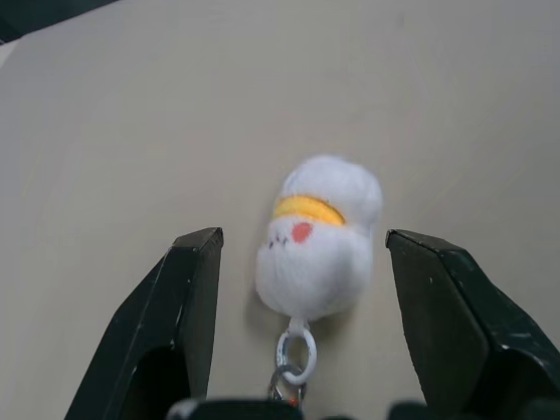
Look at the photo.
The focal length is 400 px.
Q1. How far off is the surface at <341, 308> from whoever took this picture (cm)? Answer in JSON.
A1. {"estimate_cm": 13.9}

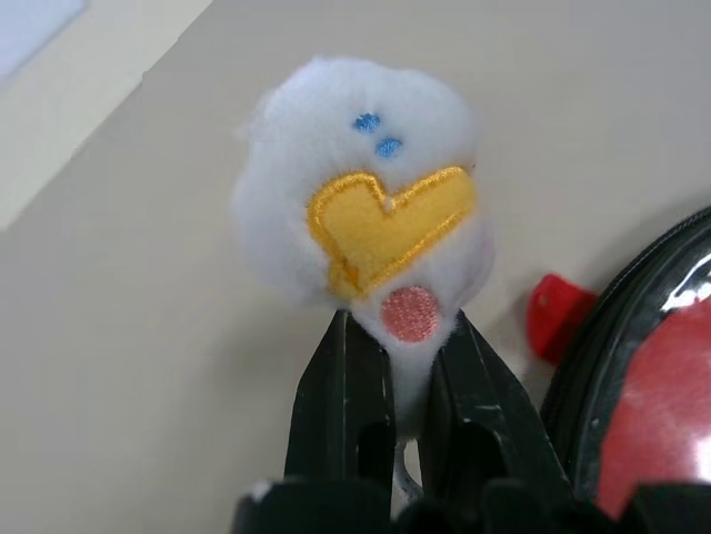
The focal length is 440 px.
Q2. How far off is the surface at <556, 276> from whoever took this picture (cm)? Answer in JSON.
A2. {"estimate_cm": 13.5}

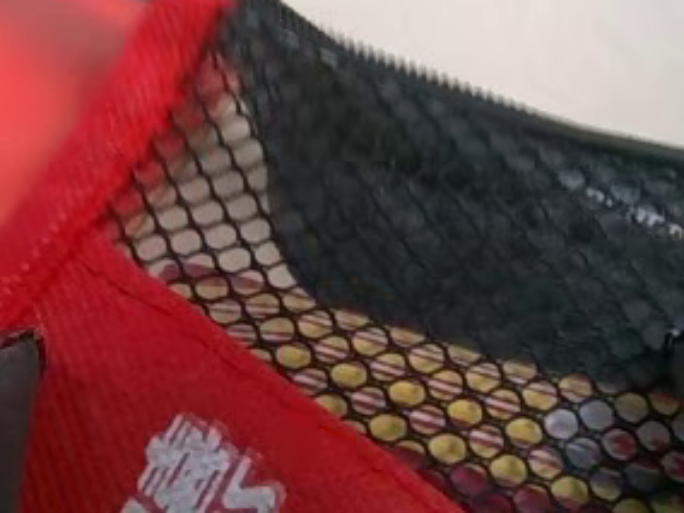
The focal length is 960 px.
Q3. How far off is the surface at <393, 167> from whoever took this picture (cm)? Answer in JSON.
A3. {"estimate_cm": 11.5}

